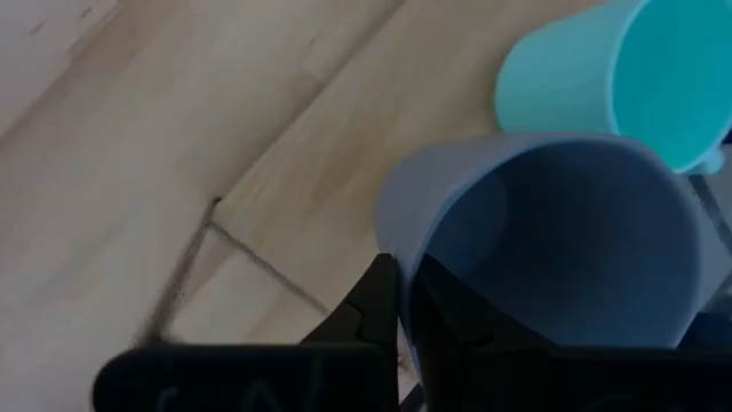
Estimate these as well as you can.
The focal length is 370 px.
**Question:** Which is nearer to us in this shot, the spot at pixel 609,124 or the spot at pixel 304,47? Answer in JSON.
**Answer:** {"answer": "spot at pixel 609,124"}

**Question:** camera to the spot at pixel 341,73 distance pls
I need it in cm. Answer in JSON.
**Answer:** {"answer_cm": 22}

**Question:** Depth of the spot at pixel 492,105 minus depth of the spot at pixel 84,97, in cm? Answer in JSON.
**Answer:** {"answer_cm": 5}

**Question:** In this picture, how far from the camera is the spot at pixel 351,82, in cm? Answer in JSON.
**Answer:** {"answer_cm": 22}

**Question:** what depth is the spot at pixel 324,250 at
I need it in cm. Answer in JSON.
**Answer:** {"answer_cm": 24}

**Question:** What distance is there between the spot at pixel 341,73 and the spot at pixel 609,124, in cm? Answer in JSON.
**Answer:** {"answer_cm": 14}

